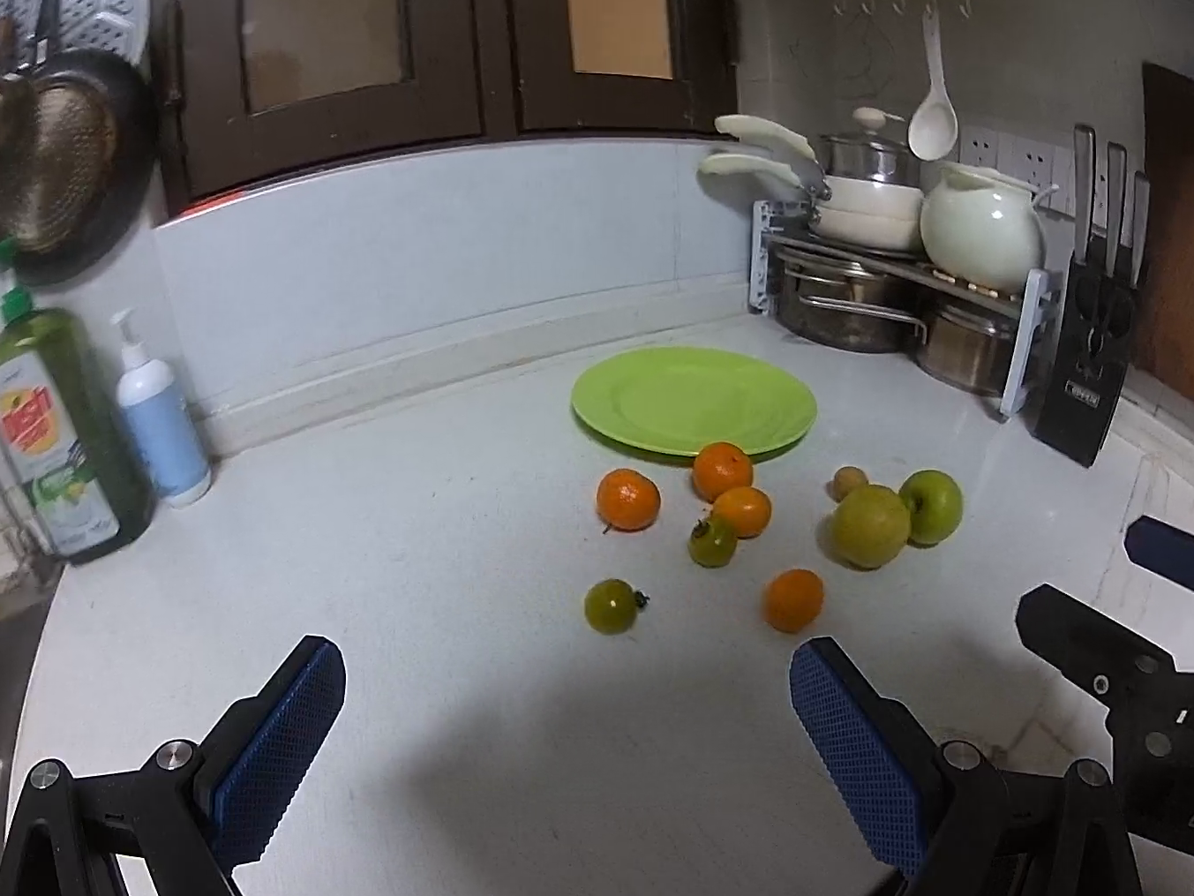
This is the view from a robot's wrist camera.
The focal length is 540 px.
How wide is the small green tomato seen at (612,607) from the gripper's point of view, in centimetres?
2.9
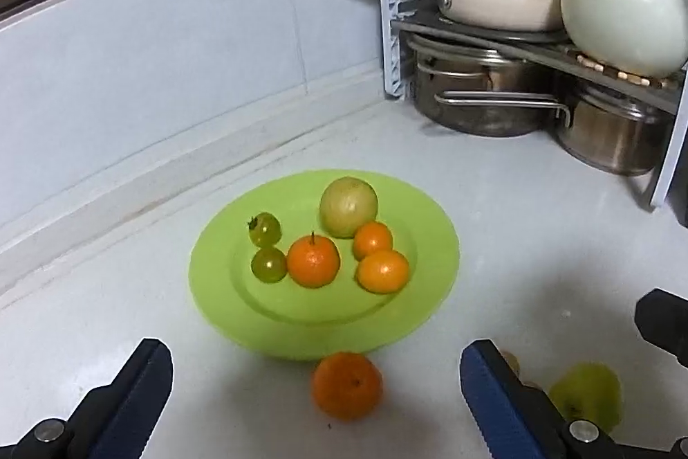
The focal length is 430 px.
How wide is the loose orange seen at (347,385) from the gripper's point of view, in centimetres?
4.2
